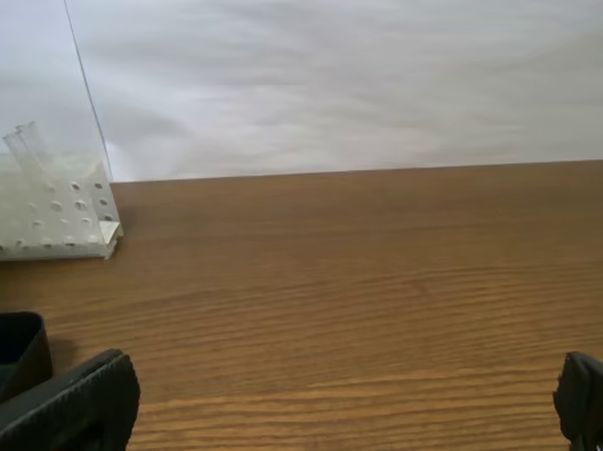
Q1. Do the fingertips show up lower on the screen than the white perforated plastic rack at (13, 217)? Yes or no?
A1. yes

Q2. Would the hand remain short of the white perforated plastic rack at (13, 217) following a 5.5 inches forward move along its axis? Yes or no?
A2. yes

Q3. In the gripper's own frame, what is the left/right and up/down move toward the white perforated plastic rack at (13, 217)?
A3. left: 12.7 inches, down: 3.9 inches

